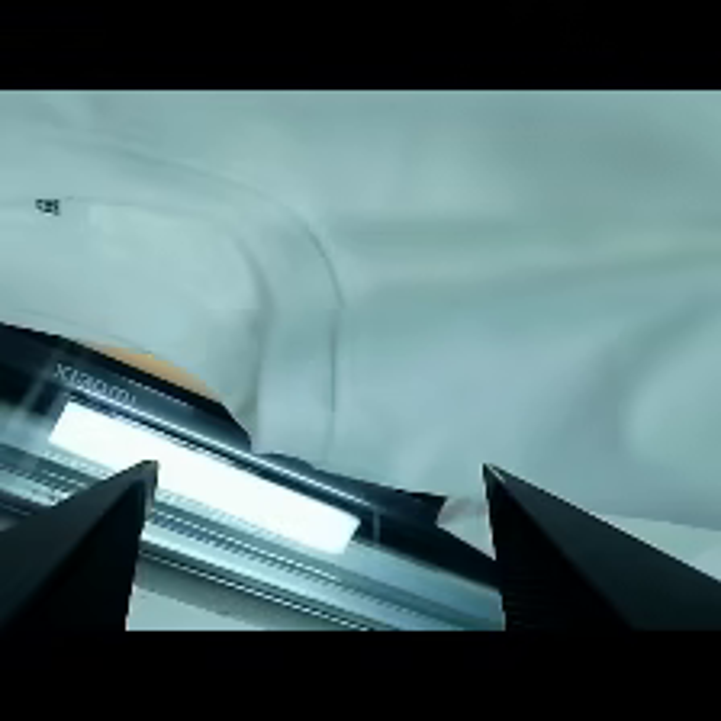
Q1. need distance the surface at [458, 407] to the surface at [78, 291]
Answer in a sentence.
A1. A string stretched from the surface at [458, 407] to the surface at [78, 291] would measure 13.7 centimetres.

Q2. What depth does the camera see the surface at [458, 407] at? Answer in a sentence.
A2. In this image, the depth of the surface at [458, 407] is roughly 26.6 centimetres.

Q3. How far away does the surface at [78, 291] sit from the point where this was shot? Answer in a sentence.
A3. The camera sees the surface at [78, 291] at a depth of 24.3 centimetres.

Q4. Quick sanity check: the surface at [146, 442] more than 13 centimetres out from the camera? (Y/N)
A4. Y

